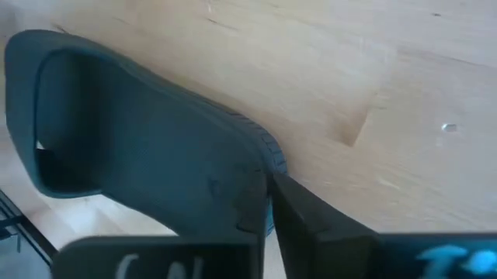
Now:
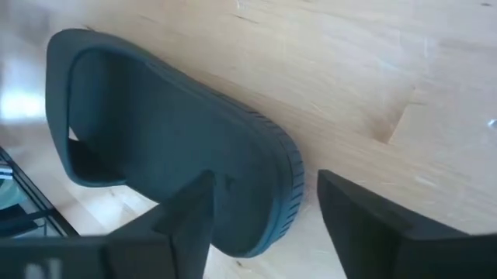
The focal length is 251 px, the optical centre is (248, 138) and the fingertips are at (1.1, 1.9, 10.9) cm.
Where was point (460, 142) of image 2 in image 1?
[418, 145]
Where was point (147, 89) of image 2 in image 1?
[120, 92]
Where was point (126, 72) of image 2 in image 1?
[97, 74]
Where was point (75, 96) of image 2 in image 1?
[44, 98]
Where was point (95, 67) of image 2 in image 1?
[64, 70]
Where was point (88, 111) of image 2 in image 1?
[58, 114]
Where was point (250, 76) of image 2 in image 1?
[222, 79]
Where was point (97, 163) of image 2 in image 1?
[68, 173]
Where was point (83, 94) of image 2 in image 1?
[52, 97]
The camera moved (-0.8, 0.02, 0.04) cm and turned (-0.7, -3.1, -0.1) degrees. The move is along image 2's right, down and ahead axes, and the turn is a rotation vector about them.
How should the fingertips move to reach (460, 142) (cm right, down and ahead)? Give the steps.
Match in image 1: (418, 145)
Lens distortion: small
Without the rotation = (418, 145) rotated by (0.7, 3.1, 0.1) degrees = (439, 142)
Disparity in x = 439 − 460 = -21 px
Pixels from centre = 439 − 248 = 191 px
Depth = (focal length × move right − pixels from centre × move ahead) / disparity = (251 × (-0.8) − 191 × 0.04) / (-21) = (-200.8 − 7.64) / (-21) = -208.44 / (-21) = 9.9 cm
Right of the camera = (x − centre x) × depth / focal length = (460 − 248) × 9.9 / 251 = 8.4 cm
Down from the camera = (y − centre y) × depth / focal length = (142 − 138) × 9.9 / 251 = 0.2 cm
From the fingertips = (right, down, depth) − fingertips = (8.4, 0.2, 9.9) − (1.1, 1.9, 10.9) = (7.3, -1.7, -1.0) cm
If I closed now, would that point be between the fingertips? no
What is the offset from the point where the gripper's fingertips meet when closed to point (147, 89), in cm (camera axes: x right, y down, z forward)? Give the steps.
Match in image 1: (120, 92)
Lens distortion: small
Without the rotation = (120, 92) rotated by (0.7, 3.1, 0.1) degrees = (136, 90)
Disparity in x = 136 − 147 = -11 px
Pixels from centre = 136 − 248 = -112 px
Depth = (focal length × move right − pixels from centre × move ahead) / disparity = (251 × (-0.8) − (-112) × 0.04) / (-11) = (-200.8 − (-4.48)) / (-11) = -196.32 / (-11) = 17.8 cm
Right of the camera = (x − centre x) × depth / focal length = (147 − 248) × 17.8 / 251 = -7.2 cm
Down from the camera = (y − centre y) × depth / focal length = (89 − 138) × 17.8 / 251 = -3.5 cm
From the fingertips = (right, down, depth) − fingertips = (-7.2, -3.5, 17.8) − (1.1, 1.9, 10.9) = (-8.3, -5.4, 6.9) cm
If I closed now, would that point be between the fingertips? no
